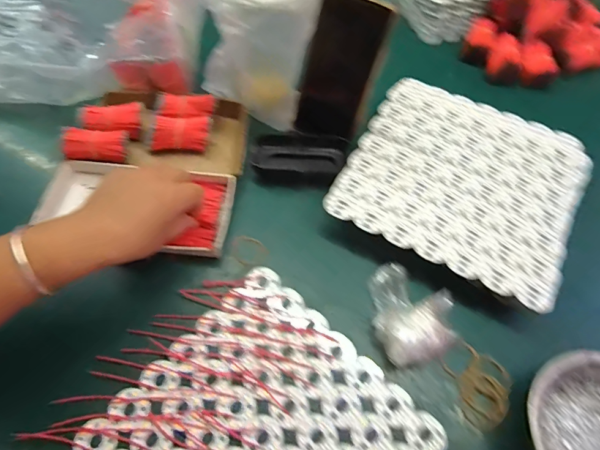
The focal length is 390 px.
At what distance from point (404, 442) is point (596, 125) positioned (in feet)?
1.68

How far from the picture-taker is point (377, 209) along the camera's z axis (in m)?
0.40

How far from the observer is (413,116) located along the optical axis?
1.520 feet

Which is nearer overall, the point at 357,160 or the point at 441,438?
the point at 441,438

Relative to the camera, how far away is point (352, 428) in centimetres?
33.0

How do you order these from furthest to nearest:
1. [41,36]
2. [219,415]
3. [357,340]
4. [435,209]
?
[41,36] > [435,209] > [357,340] > [219,415]

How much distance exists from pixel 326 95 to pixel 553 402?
451mm

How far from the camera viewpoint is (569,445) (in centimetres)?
33.4

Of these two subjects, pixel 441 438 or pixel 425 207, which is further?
pixel 425 207

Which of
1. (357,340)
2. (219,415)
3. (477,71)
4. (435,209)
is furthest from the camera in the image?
(477,71)

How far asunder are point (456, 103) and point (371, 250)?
220 mm

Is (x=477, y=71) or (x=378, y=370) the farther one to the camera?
(x=477, y=71)

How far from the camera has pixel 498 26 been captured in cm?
56.3

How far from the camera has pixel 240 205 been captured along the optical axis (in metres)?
0.43

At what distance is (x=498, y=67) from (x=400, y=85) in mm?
164

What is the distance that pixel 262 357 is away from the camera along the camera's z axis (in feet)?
1.15

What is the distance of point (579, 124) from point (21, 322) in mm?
714

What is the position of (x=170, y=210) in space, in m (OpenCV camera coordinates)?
(-0.113, -0.012, 0.336)

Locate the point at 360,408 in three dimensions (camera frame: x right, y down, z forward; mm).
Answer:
(50, 151, 338)

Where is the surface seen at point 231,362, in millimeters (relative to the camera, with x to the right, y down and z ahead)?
(-60, 119, 346)

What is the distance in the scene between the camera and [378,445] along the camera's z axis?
1.068 feet

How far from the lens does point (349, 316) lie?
374 mm

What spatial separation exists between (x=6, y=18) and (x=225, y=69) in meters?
0.32
